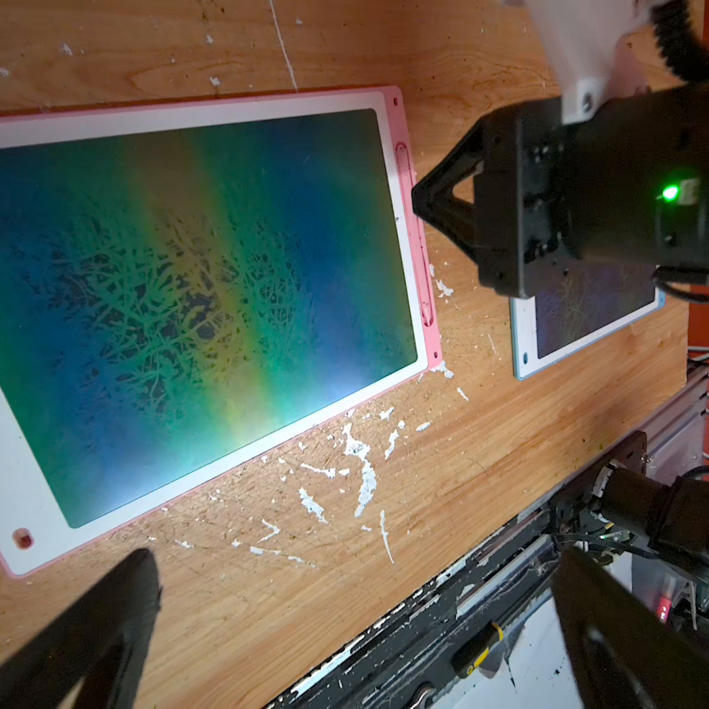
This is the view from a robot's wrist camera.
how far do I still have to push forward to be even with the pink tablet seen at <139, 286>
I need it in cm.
Estimated 13.4 centimetres.
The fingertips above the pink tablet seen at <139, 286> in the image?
No.
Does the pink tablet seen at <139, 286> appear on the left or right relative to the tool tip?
I'm going with left.
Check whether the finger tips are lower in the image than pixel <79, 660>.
No.
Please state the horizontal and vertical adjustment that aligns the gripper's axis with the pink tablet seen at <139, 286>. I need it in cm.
Move 11.1 centimetres to the left and 2.1 centimetres up.
